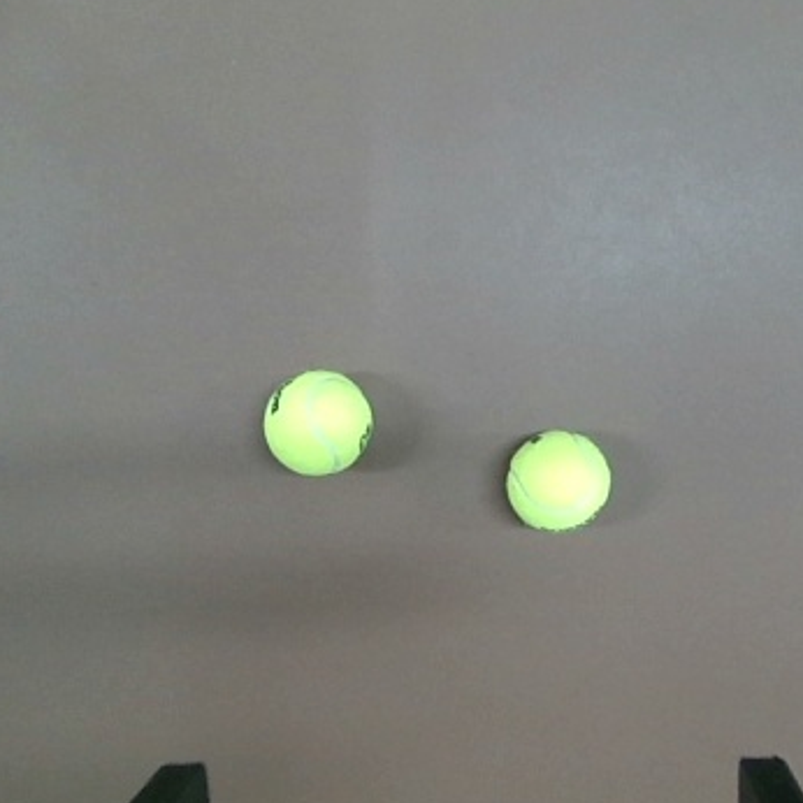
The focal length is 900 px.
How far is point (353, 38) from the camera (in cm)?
57.3
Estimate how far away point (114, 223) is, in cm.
58.3
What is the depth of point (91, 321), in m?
0.59
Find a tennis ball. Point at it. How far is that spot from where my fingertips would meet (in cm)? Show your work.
Where the fingertips would meet: at (475, 776), depth ~ 16.4 cm
Tennis ball: at (321, 421), depth ~ 54.8 cm
Ahead = object depth - fingertip depth = 54.8 - 16.4 = 38.4 cm
Right of the fingertips ~ -11.9 cm
Down from the fingertips ~ -7.7 cm
Total distance = sqrt(ahead**2 + right**2 + down**2) = sqrt(38.4**2 + (-11.9)**2 + (-7.7)**2) = 40.9 cm
